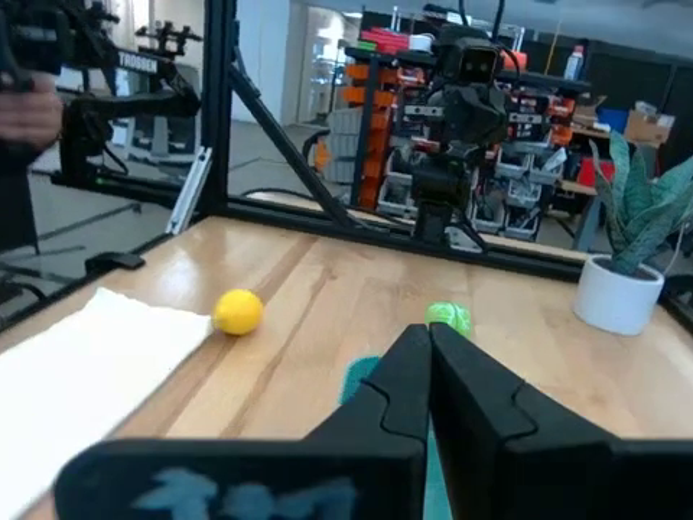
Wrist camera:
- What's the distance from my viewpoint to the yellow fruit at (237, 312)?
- Roughly 0.41 metres.
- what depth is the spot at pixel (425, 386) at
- About 0.07 metres from the camera.
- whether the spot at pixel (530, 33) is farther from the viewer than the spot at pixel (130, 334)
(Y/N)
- Y
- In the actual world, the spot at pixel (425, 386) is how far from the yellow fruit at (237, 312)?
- They're about 0.35 metres apart.
